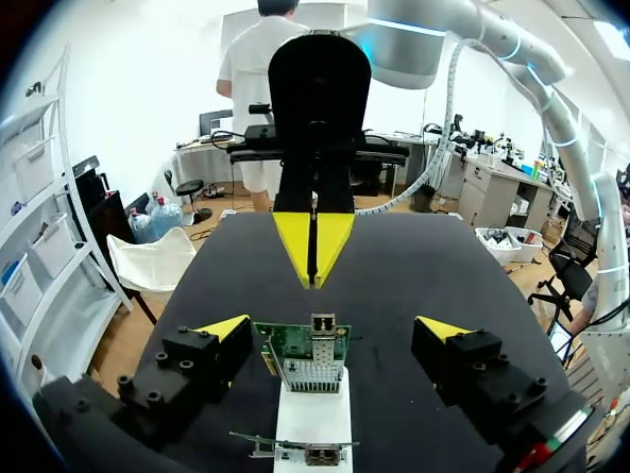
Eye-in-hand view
does the surface at (516,165) exceed 100 centimetres in distance from the camera
a: Yes
b: No
a
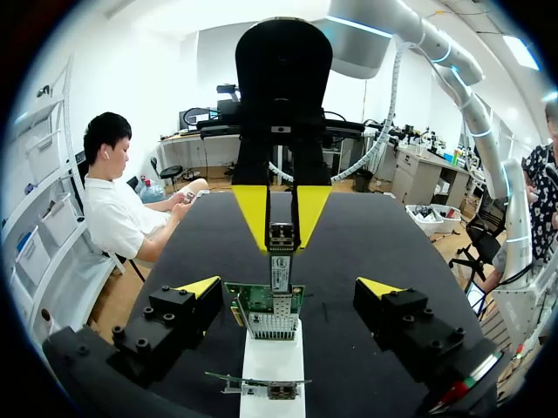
does the small silver optical module at (280,252) exceed 30 centimetres in distance from the camera
a: Yes
b: No
b
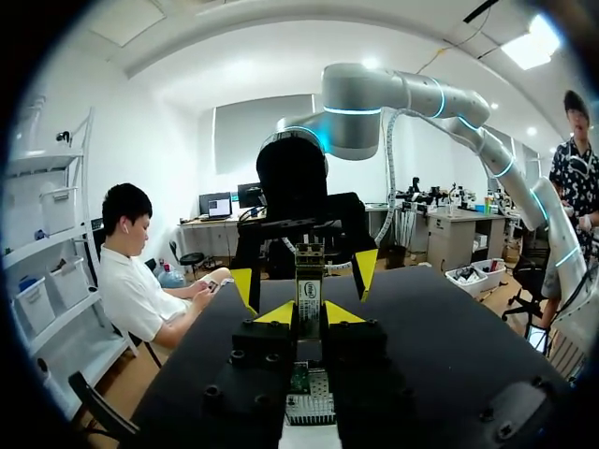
does the optical module at (309,297) exceed 4.8 centimetres in distance from the camera
a: No
b: Yes
b
